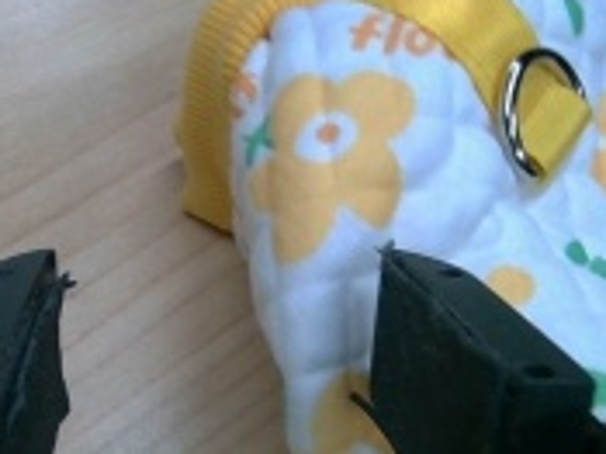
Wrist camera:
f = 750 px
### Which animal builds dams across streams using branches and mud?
The beaver

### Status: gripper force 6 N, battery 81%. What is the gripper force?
6 N

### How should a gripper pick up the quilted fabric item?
Pinch a fold of the fabric gently and lift slowly so it doesn't snag.

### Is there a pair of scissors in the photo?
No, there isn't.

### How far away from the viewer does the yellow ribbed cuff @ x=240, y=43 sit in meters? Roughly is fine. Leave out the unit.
0.14

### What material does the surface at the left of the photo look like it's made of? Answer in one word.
Wood

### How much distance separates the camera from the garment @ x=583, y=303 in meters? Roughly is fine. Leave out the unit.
0.12

